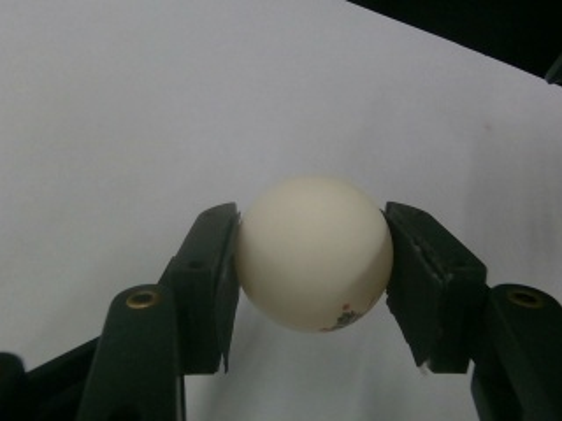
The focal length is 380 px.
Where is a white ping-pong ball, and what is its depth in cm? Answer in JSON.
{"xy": [315, 255], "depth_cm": 6.8}
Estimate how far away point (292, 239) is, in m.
0.07
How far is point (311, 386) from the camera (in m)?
0.13
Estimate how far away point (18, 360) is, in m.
0.06
